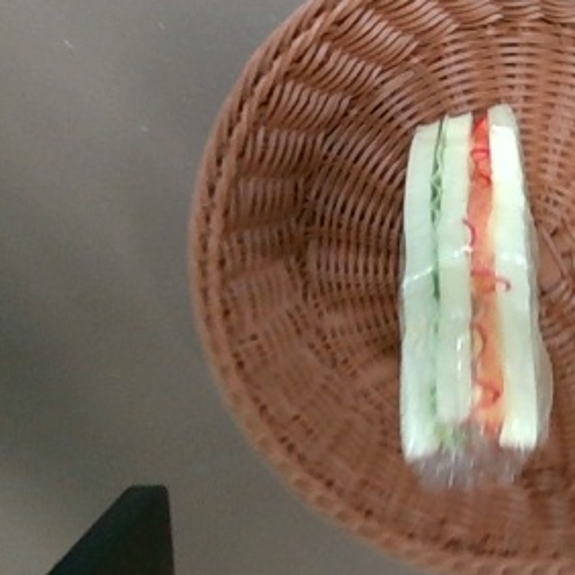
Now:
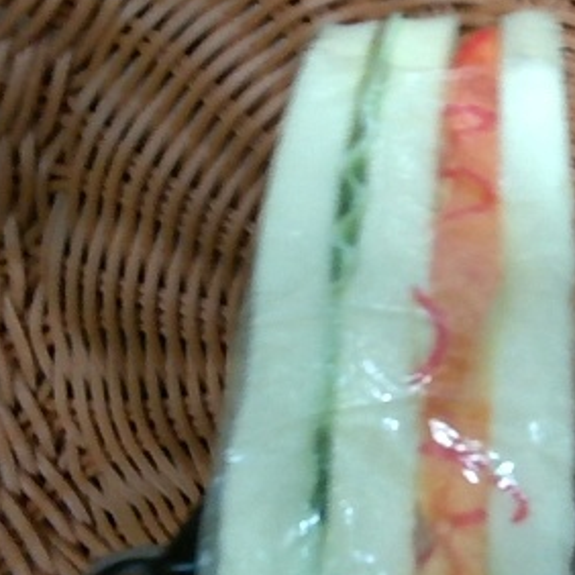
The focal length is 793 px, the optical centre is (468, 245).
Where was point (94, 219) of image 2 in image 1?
[328, 248]
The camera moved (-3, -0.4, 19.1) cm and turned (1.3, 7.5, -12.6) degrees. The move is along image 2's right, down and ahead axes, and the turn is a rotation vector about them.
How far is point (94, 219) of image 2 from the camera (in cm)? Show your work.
Match in image 1: (328, 248)
Lens distortion: small
Corrected for the turn = (328, 248) rotated by (-1.3, -7.5, 12.6) degrees = (219, 223)
Shift in x = 219 - 94 = 125 px
Pixels from centre = 219 - 468 = -249 px
Depth = (focal length * move right - pixels from centre * move ahead) / shift = (793 * (-3) - (-249) * 19.1) / 125 = (-2379 - (-4755.9)) / 125 = 2376.9 / 125 = 19.0 cm
